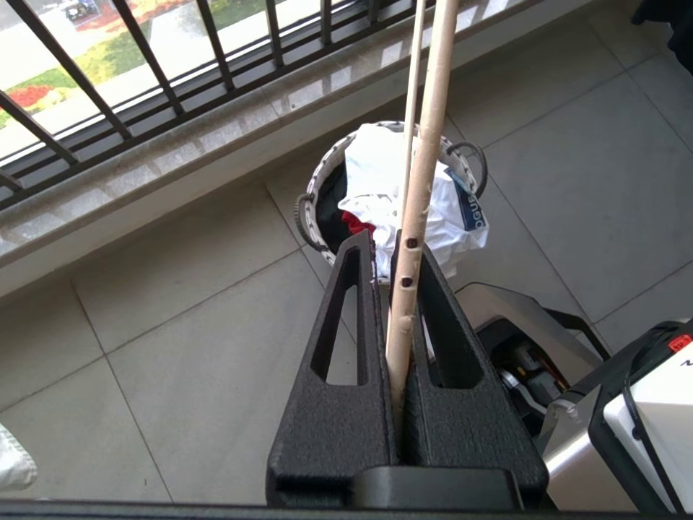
> What depth would a depth sensor at the camera report for the spot at pixel (x=649, y=100)?
1486 mm
> distance from camera to the laundry basket at (x=317, y=176)?
1035 mm
> Quick one: the garment at (x=383, y=181) or the spot at pixel (x=71, y=242), which is farther out from the camera?
the spot at pixel (x=71, y=242)
> which is nearer, the spot at pixel (x=81, y=40) or the spot at pixel (x=12, y=276)
the spot at pixel (x=81, y=40)
> How far off is the spot at pixel (x=42, y=141) from whoever took this picture?
904 mm
> What is the depth value of the spot at pixel (x=330, y=219)?
1043 mm
> What's the camera's distance to the spot at pixel (x=529, y=392)?
1096 mm
> distance from the laundry basket at (x=317, y=176) to the spot at pixel (x=71, y=242)?
624 mm
